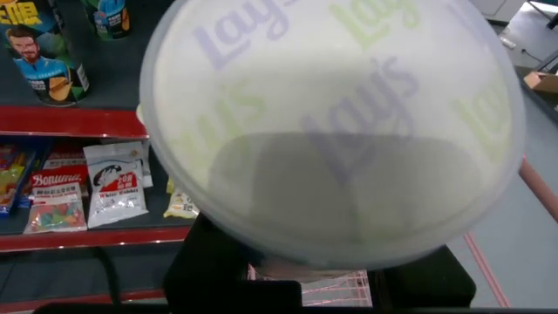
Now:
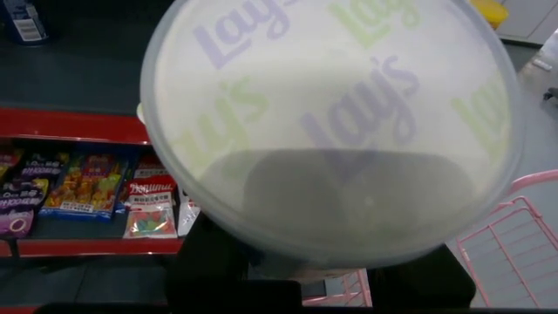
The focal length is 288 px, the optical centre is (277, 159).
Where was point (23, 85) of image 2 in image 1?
out of view
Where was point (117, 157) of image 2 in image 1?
[22, 147]
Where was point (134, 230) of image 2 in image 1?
[37, 225]
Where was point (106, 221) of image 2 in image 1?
[4, 216]
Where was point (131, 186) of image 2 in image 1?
[34, 178]
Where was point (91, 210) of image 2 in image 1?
out of view
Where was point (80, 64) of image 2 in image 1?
out of view
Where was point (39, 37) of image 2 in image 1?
out of view
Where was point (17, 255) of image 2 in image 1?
out of view
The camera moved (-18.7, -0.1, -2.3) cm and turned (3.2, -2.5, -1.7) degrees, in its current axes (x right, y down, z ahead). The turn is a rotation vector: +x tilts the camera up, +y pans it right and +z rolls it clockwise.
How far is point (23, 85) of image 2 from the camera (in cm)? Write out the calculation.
Match in image 1: out of view, so can't triangulate
Estimated depth ~ 42.9 cm
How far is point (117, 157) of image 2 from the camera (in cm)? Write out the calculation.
Match in image 1: (22, 147)
Lens distortion: small
Corrected for the turn = (22, 147) rotated by (-3.2, 2.5, 1.7) degrees = (44, 156)
Parallax in x = 44 - 117 = -73 px
Pixels from centre = 44 - 277 = -233 px
Depth = (focal length * move right - pixels from centre * move ahead) / parallax = (288 * (-18.7) - (-233) * (-2.3)) / (-73) = (-5385.6 - 535.9) / (-73) = -5921.5 / (-73) = 81.1 cm
